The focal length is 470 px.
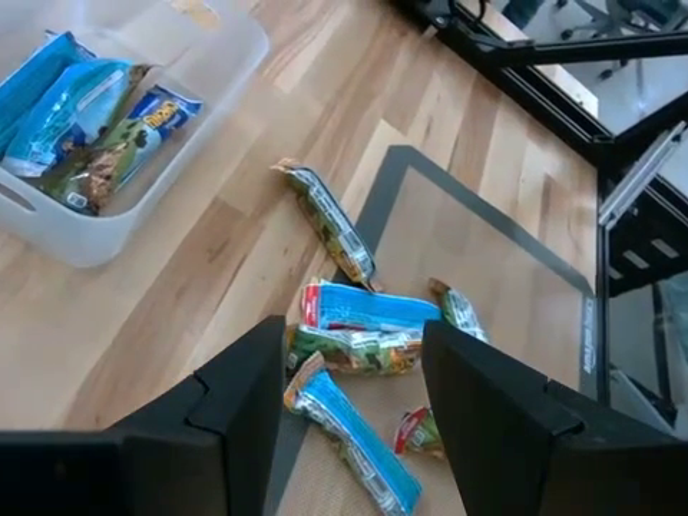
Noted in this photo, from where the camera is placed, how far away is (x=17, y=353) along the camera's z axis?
0.791 feet

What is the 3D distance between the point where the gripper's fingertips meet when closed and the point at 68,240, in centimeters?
20.5

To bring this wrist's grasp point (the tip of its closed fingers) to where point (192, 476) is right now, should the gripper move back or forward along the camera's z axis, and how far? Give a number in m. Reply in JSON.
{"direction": "back", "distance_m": 0.065}

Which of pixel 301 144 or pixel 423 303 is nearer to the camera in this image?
pixel 423 303

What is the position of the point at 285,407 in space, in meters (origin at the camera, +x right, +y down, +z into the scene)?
(-0.039, 0.099, 0.305)

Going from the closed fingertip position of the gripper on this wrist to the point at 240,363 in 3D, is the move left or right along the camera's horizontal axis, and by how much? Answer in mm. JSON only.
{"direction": "left", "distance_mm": 22}

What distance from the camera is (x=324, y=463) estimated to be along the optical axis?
0.302m

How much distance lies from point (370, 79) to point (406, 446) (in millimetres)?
367

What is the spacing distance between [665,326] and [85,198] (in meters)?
2.429

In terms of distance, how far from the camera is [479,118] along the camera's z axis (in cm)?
57.7

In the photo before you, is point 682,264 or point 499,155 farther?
point 682,264

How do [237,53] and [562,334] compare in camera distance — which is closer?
[237,53]

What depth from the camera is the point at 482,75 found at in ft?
2.051

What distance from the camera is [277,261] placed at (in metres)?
0.348

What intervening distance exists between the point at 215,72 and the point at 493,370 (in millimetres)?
377

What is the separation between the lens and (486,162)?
0.545 m

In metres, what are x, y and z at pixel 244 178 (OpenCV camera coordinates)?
(-0.079, -0.063, 0.364)

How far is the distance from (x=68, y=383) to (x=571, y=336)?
0.457 metres

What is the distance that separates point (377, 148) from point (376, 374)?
8.99 inches

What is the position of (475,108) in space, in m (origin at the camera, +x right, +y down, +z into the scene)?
(0.161, -0.185, 0.582)

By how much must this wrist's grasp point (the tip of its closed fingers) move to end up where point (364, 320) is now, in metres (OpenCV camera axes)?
(0.010, 0.026, 0.233)

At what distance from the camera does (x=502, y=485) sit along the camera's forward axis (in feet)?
0.234

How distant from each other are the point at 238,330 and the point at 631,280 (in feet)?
2.445

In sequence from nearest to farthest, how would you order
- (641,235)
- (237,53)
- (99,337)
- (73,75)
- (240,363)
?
(240,363) → (99,337) → (73,75) → (237,53) → (641,235)

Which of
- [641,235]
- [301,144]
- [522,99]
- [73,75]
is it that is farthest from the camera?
[641,235]

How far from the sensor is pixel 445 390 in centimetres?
9.2

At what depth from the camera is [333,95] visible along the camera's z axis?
0.459 metres
